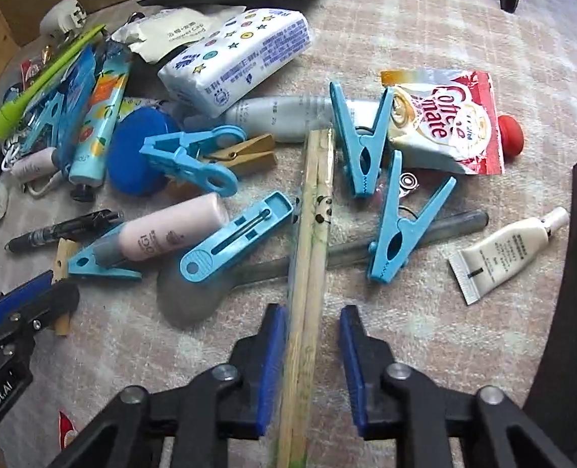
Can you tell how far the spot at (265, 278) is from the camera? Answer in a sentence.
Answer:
The camera is 13.4 centimeters from the spot at (265, 278).
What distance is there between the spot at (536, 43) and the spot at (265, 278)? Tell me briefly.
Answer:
Looks like 25.2 centimeters.
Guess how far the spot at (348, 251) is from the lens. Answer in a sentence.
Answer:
It's roughly 13.0 centimeters from the lens.
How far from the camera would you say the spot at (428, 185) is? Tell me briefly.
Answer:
13.2 centimeters.
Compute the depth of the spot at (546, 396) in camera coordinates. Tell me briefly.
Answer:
8.6 centimeters from the camera.
